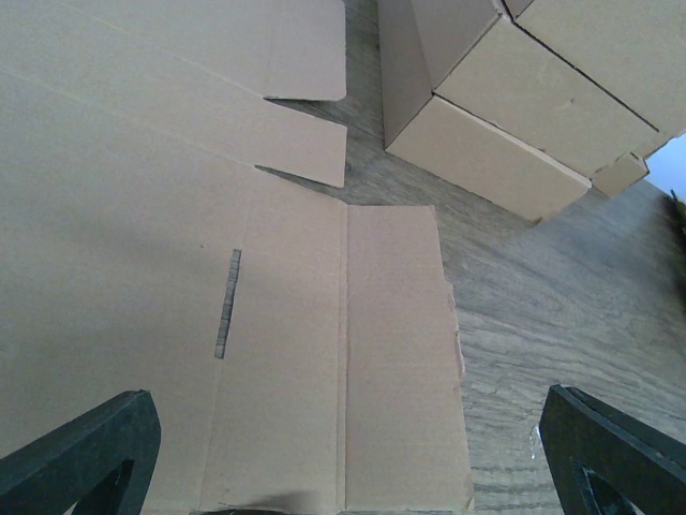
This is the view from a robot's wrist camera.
Taking depth into account, the point at (377,430) and the point at (70,200) are seven inches apart.
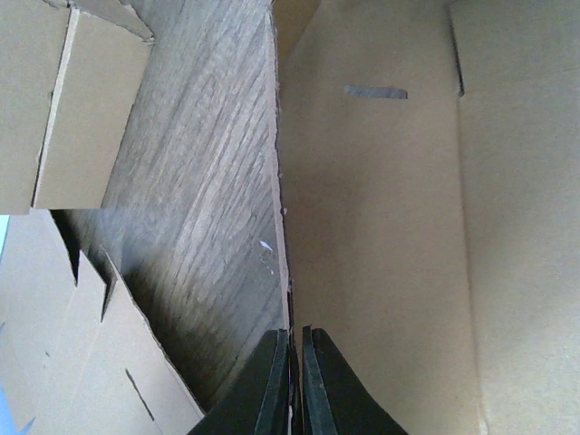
Taking depth into account, the point at (323,355) and the point at (538,389) are five inches apart.
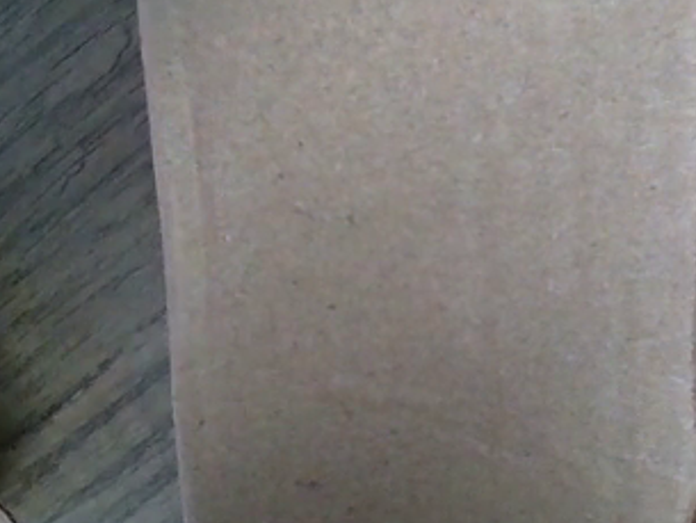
Taking depth into account, the point at (69,311) and the point at (628,85) are six inches apart.
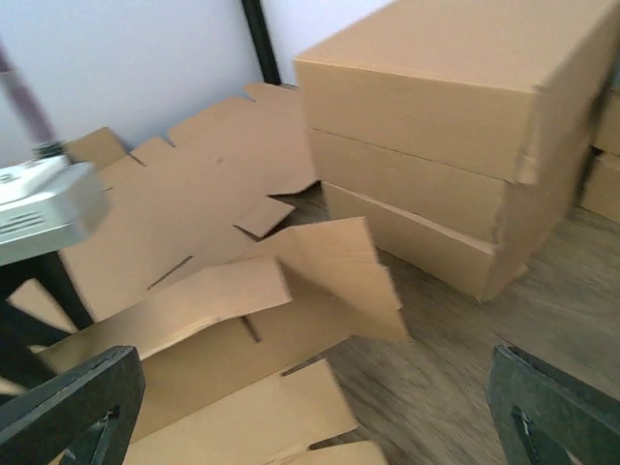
Taking depth into account, the point at (512,23) and the point at (429,408) are eleven inches apart.
